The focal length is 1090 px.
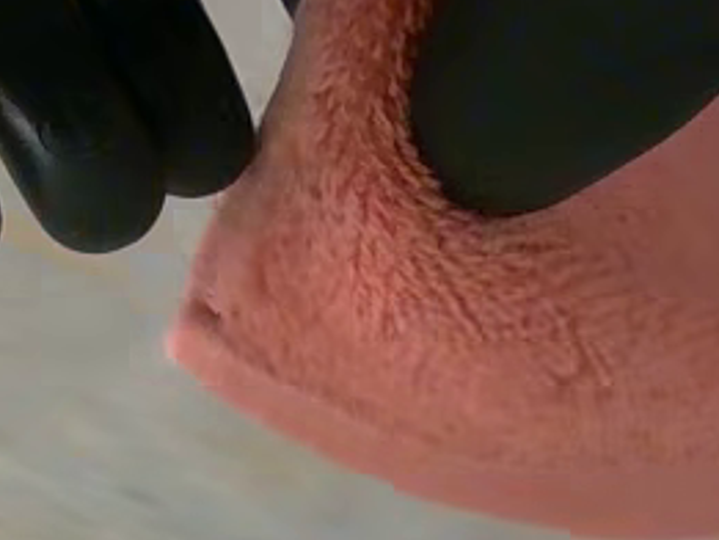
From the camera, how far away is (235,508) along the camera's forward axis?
542 mm

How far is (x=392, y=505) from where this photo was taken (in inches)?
20.86

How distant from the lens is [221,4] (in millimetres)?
548

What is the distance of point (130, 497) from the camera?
1.807ft

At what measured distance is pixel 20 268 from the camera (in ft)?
1.842

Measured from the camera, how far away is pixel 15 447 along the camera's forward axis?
0.560 metres
